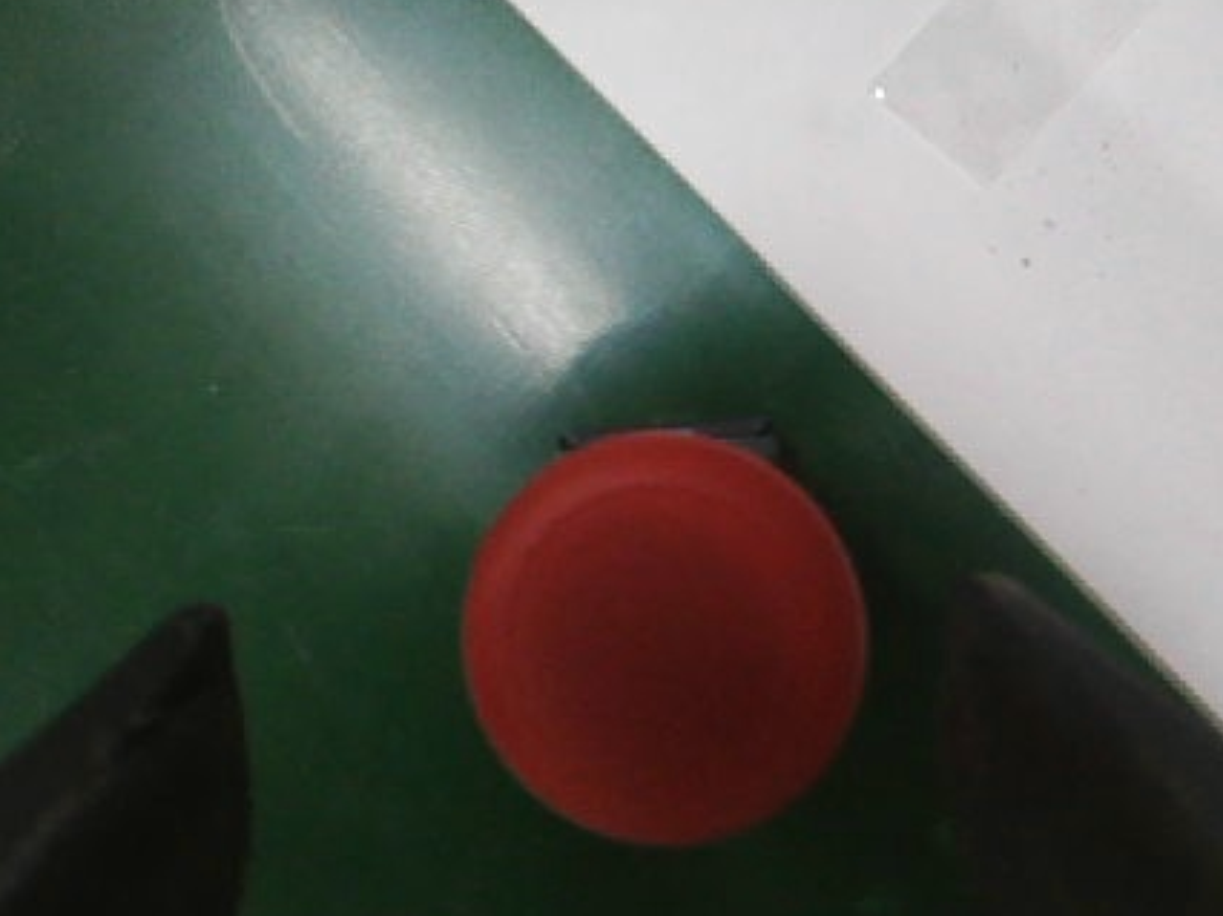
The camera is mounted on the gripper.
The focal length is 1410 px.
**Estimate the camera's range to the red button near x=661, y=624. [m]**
0.131 m.

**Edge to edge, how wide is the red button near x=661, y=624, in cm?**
3.8 cm.

